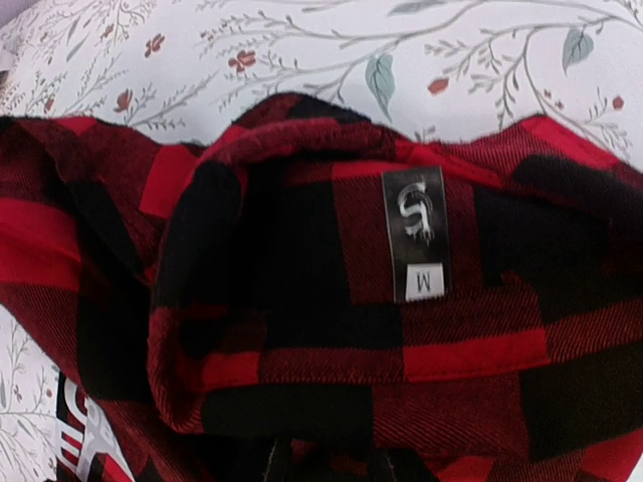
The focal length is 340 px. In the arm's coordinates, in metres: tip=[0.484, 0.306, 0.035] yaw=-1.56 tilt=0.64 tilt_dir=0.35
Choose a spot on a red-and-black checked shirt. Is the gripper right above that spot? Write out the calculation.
Red-and-black checked shirt: at (208, 286)
Spot straight below the gripper: (327, 414)
Offset right in the picture: about -0.033 m
Offset up in the picture: about 0.038 m
Picture right, in the arm's axes = (cos(yaw), sin(yaw)) = (cos(-1.56), sin(-1.56)) = (0.011, -1.000)
Picture up, in the arm's axes = (-sin(yaw), cos(yaw)) = (1.000, 0.011)
Move = offset right * picture right + offset up * picture up = -0.033 * (0.011, -1.000) + 0.038 * (1.000, 0.011) = (0.038, 0.033) m
New position = tip + move = (0.484, 0.306) + (0.038, 0.033) = (0.522, 0.339) m
Distance to move = sqrt(0.038^2 + 0.033^2) = 0.050 m
Lined up (within 0.02 m)? 0.050 >= 0.02, so no
